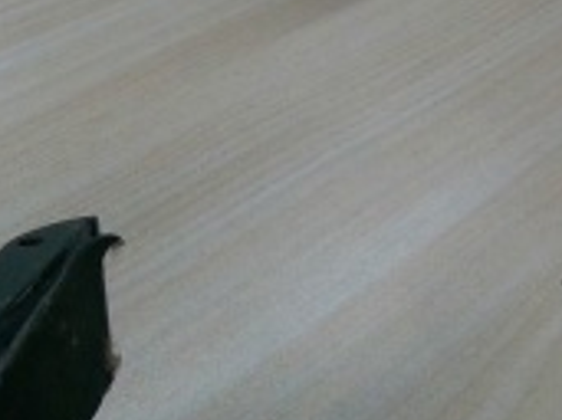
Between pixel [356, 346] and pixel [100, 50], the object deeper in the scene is pixel [100, 50].
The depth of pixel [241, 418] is 13 cm.
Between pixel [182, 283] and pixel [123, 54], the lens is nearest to pixel [182, 283].
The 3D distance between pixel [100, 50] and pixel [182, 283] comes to 7 cm.
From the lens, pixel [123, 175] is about 16 cm away.
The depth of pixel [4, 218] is 15 cm.
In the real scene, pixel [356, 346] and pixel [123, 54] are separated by 10 cm, point to point.
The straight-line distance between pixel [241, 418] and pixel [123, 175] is 6 cm.
